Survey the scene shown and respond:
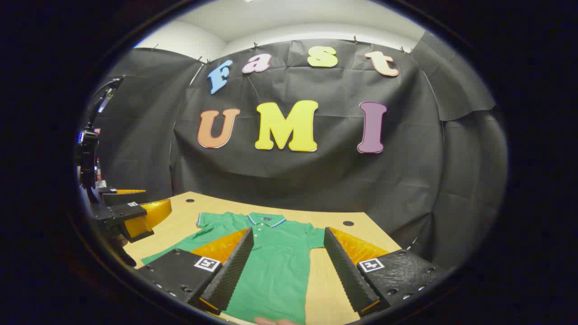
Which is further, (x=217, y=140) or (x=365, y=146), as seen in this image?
(x=217, y=140)

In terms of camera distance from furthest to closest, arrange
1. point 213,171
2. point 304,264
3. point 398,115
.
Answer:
point 213,171, point 398,115, point 304,264

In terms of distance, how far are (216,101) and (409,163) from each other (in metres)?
1.32

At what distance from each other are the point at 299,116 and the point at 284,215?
0.59 m

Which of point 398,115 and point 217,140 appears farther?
point 217,140

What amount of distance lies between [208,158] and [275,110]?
1.766 ft

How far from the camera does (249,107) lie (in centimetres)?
80.9

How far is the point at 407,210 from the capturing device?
54.3 cm

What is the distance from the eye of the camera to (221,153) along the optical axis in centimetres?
81.7

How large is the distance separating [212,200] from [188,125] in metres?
0.66

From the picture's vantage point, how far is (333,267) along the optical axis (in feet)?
0.99

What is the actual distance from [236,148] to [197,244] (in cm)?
63.4

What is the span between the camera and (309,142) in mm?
728

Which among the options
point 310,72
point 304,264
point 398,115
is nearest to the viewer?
point 304,264

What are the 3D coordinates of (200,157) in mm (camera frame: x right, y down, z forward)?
(-611, -71, 841)

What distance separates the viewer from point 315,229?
539mm

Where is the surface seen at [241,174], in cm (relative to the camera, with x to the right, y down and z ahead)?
(-28.2, 5.0, 80.7)

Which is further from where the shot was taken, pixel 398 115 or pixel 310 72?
pixel 310 72

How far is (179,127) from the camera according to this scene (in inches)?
32.84

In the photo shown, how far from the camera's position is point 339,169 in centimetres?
71.0

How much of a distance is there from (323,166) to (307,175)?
0.10 m

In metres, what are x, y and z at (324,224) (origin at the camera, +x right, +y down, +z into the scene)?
(0.152, 0.292, 0.585)

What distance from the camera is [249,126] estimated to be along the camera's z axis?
0.81 m
